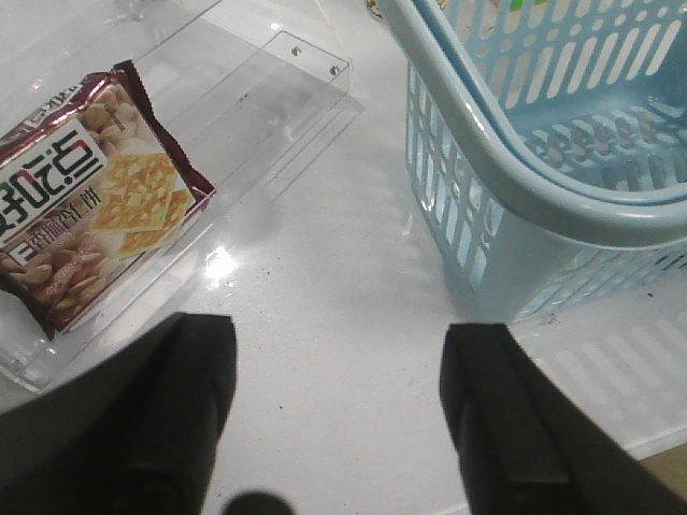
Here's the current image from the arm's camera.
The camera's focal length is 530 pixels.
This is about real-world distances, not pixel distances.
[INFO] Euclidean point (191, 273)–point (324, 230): 104 millimetres.
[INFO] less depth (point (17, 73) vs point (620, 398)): Point (620, 398).
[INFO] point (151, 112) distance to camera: 345 millimetres.
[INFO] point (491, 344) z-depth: 103 millimetres.
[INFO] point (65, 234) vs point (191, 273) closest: Point (65, 234).
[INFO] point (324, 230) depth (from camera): 412 millimetres.
